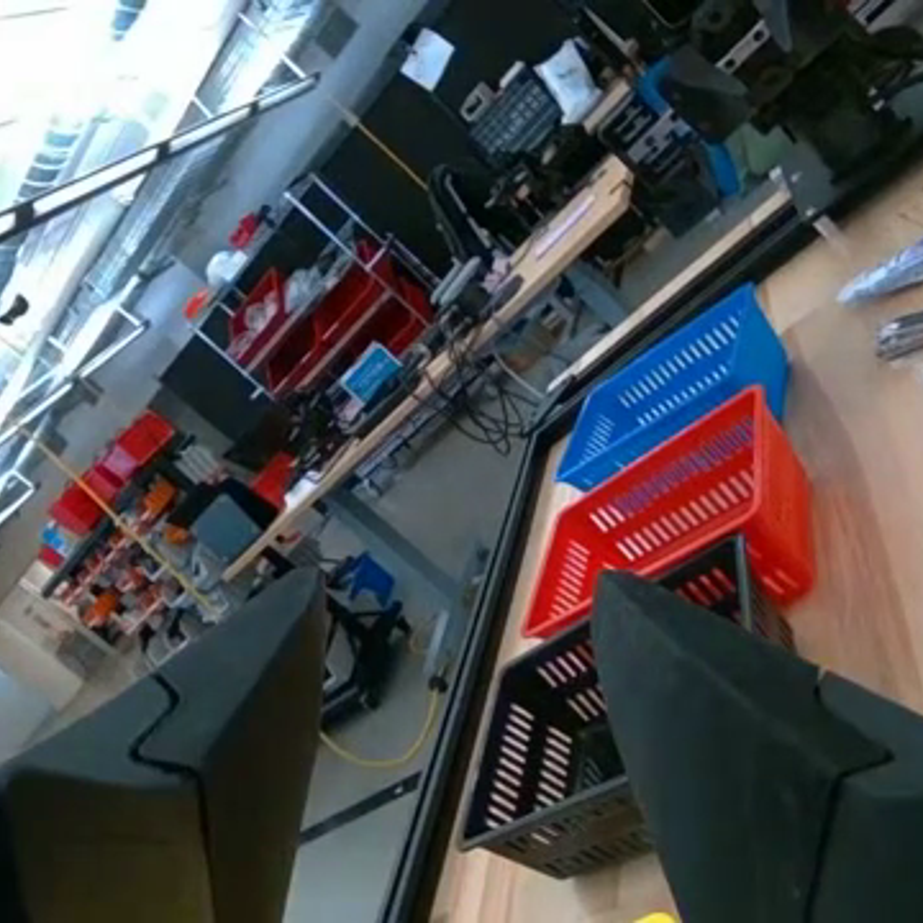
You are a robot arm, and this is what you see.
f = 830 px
### Can you tell me if the black basket at pixel column 555, row 819 is right or left of the red basket at pixel column 716, row 485 in this shot?
left

### If the robot picked up the black basket at pixel column 555, row 819, which way would it have to carry it in the image to reach the red basket at pixel column 716, row 485, down or up?
up

